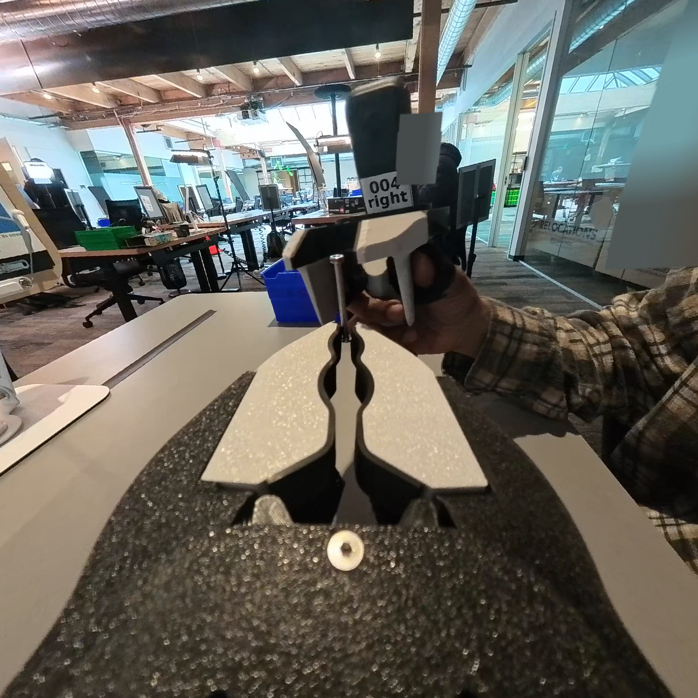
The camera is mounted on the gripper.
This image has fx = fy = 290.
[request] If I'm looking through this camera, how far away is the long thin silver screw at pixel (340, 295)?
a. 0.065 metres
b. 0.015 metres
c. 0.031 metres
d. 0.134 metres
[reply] d. 0.134 metres
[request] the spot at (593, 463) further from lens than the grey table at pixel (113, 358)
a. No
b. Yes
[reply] a. No
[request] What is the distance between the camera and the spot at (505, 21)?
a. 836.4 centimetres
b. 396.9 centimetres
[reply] b. 396.9 centimetres
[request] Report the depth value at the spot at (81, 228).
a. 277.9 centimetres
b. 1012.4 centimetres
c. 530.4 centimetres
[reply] a. 277.9 centimetres
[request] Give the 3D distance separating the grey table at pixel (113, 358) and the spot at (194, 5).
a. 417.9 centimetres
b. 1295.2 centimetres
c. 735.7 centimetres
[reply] a. 417.9 centimetres
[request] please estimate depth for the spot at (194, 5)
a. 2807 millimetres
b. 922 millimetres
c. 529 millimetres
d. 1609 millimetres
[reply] a. 2807 millimetres
